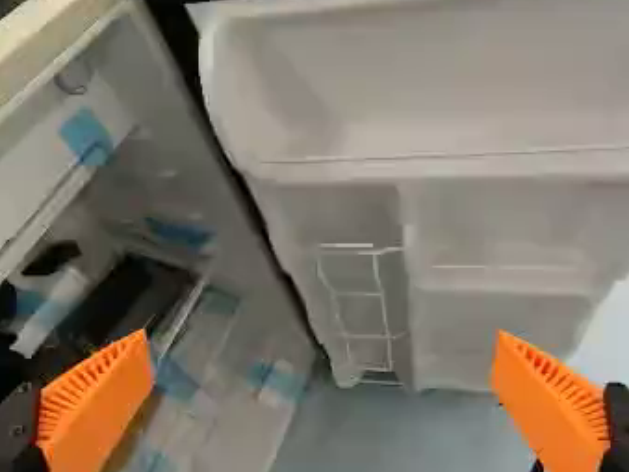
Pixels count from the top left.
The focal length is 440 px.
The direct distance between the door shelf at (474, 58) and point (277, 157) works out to 7.2 in.
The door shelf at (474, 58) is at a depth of 13.4 in.
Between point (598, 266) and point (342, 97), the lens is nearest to point (342, 97).
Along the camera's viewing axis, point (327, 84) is 14.9 in out.
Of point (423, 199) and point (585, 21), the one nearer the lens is point (585, 21).
